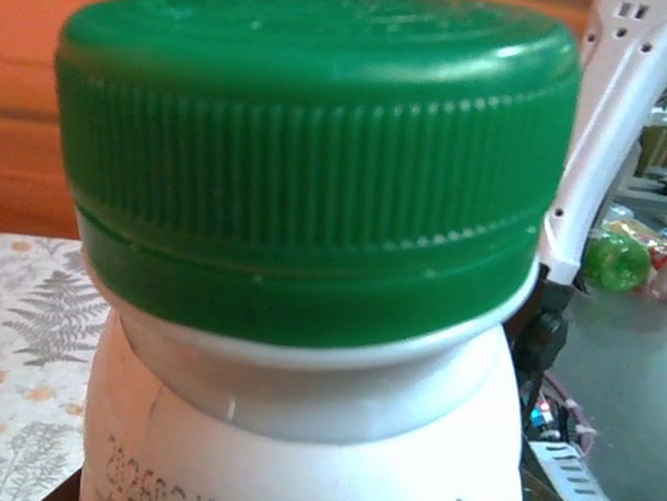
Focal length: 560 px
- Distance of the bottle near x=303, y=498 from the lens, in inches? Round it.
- Depth: 2 inches.
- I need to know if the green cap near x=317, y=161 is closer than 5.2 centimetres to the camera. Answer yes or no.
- Yes.
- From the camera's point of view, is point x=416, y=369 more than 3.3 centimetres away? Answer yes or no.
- Yes.
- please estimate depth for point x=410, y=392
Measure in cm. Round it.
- Its depth is about 5 centimetres.
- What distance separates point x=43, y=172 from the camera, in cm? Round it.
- It's 63 centimetres away.
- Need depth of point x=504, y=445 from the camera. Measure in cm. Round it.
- Approximately 6 centimetres.
